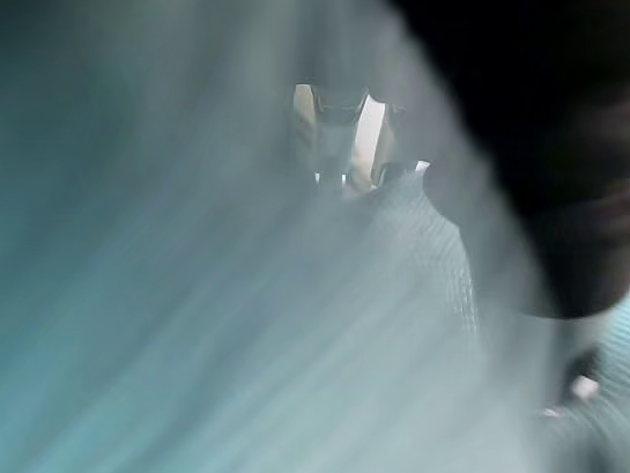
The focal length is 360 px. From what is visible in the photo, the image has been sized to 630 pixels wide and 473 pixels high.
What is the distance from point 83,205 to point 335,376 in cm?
6.2

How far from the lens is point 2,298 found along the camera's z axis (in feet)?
0.20

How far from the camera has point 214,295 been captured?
73 mm

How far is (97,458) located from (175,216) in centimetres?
4.8

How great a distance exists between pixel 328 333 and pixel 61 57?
0.07 metres

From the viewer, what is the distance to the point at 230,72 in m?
0.07

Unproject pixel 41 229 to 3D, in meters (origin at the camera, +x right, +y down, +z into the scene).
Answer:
(-0.048, -0.001, 0.063)

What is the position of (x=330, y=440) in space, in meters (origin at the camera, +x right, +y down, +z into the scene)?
(0.003, 0.045, 0.077)

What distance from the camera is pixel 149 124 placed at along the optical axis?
0.245 feet

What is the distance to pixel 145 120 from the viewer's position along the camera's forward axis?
0.242 ft

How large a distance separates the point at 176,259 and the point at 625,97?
10.4 centimetres

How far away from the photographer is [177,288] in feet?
0.23

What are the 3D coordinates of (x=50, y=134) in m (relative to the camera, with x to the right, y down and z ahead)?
(-0.046, -0.018, 0.064)

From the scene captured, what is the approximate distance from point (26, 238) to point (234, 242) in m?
0.04

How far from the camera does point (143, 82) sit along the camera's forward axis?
7.0 cm

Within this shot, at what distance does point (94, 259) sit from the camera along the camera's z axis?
6.7 centimetres

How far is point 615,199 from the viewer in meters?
0.08
